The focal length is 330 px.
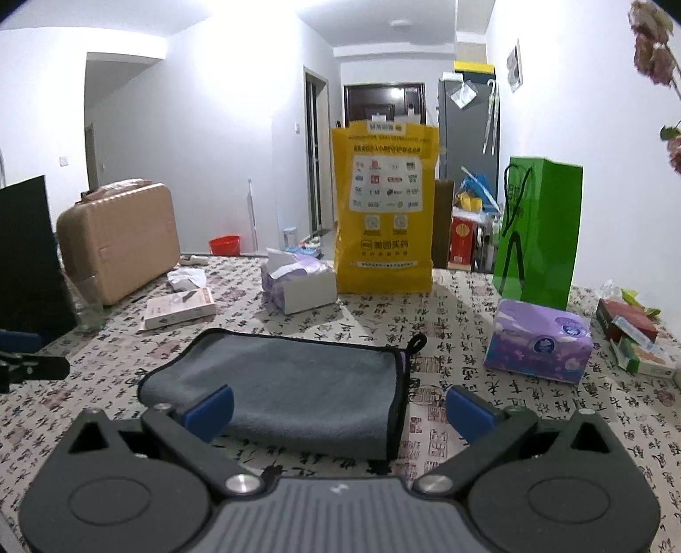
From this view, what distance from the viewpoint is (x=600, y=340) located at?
0.410 meters

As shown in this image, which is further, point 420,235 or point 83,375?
point 420,235

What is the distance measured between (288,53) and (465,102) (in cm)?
183.1

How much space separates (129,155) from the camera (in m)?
3.165

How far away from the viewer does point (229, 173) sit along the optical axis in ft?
9.721

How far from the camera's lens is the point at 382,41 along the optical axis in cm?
363.7

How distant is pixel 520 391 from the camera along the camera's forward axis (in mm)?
329

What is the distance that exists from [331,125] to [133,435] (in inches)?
186.18

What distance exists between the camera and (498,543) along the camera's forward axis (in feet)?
0.109

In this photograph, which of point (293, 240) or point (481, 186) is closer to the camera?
point (481, 186)

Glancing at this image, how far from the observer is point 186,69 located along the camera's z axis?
8.737 feet

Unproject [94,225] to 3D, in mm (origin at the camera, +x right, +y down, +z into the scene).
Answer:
(-498, -119, 525)

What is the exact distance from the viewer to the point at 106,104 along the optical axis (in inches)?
117.57

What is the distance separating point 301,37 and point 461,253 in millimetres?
3060

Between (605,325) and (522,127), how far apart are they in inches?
76.25

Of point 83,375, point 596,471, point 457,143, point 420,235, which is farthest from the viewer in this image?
point 457,143

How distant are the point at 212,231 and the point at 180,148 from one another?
1.002 metres

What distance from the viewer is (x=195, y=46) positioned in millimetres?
2549

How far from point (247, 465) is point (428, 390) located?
0.706 feet

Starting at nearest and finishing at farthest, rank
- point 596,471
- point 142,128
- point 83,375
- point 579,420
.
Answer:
point 596,471 → point 579,420 → point 83,375 → point 142,128

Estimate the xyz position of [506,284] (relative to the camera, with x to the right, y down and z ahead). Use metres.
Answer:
(0.315, 0.009, 0.567)

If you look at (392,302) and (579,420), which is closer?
(579,420)

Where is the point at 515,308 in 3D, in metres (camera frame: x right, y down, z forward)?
(0.233, 0.038, 0.390)
